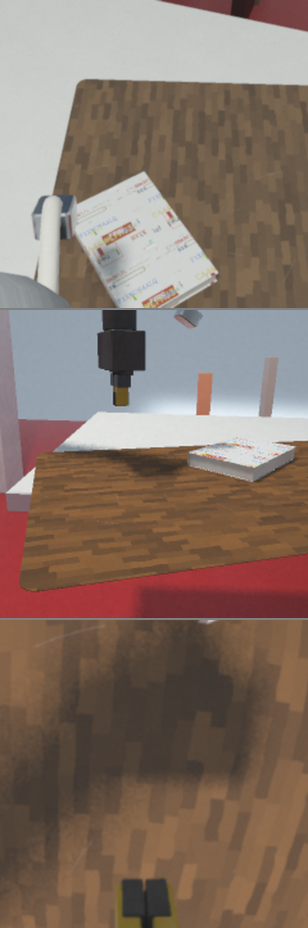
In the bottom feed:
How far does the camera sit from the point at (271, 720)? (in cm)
23.8 cm
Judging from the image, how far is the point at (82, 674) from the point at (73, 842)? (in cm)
11.0 cm
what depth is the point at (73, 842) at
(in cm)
25.8 cm
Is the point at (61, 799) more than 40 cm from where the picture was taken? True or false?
False
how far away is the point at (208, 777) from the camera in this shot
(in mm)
249 mm
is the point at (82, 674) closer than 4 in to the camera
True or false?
False
